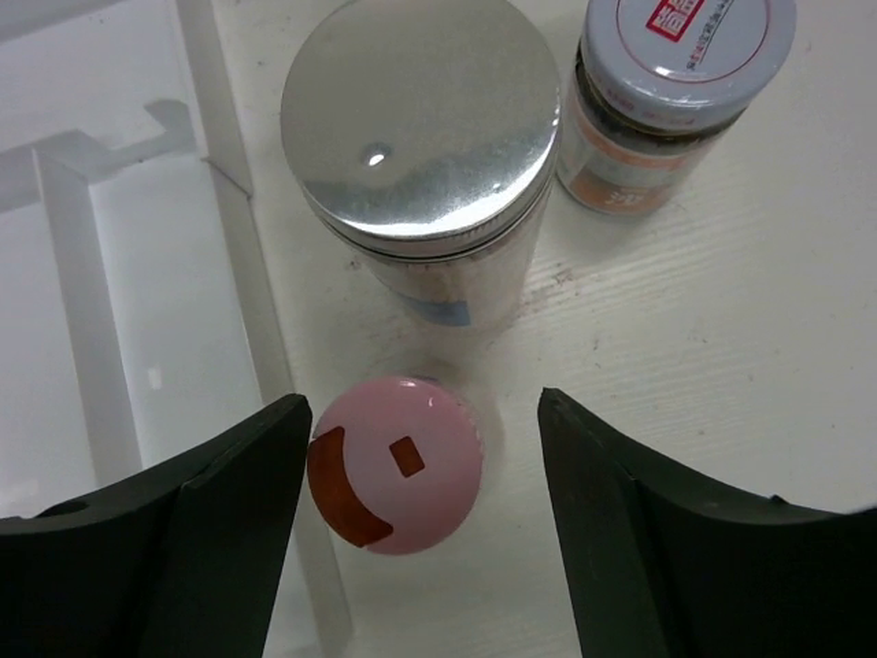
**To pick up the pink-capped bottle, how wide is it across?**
0.045 metres

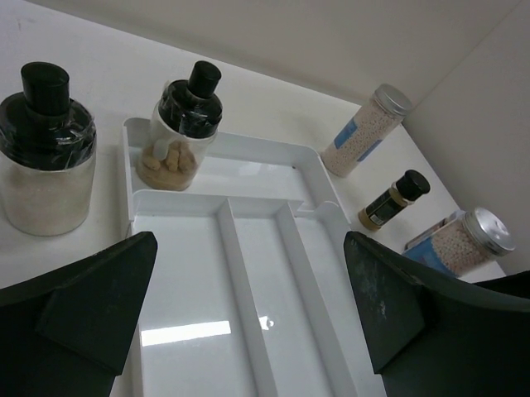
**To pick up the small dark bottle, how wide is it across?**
0.033 metres

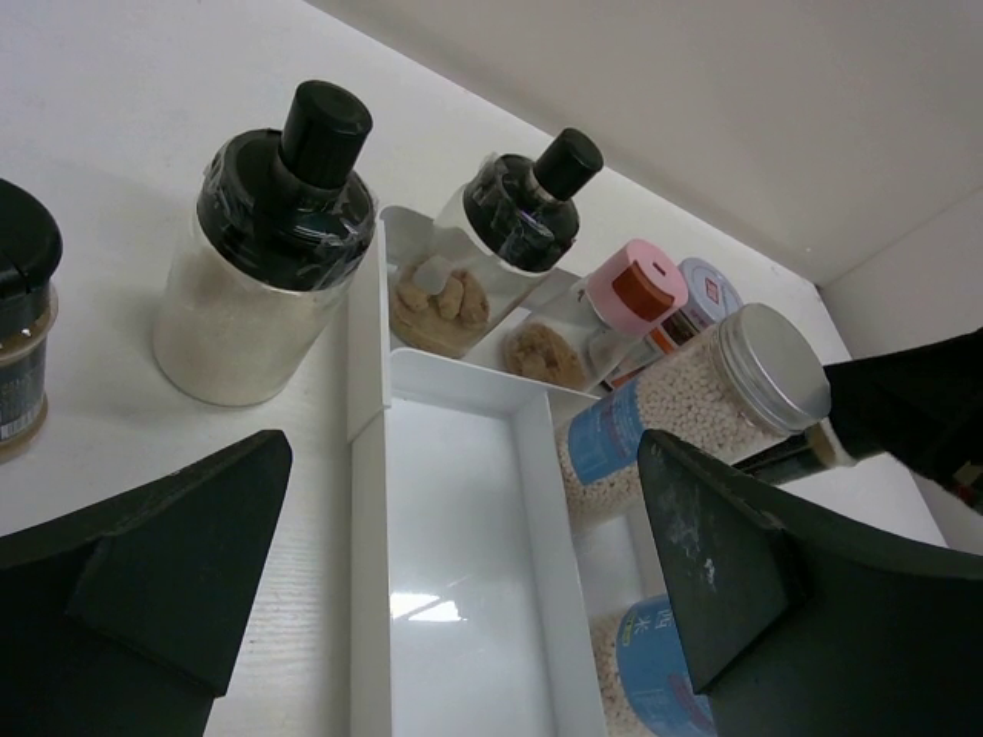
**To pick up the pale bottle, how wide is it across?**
0.056 metres

